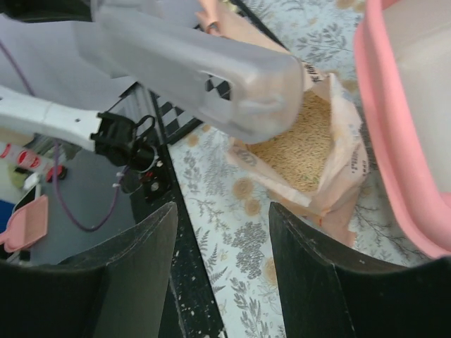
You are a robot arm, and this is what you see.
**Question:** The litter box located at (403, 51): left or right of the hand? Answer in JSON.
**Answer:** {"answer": "right"}

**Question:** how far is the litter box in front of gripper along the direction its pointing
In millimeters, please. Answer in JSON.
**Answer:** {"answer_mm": 336}

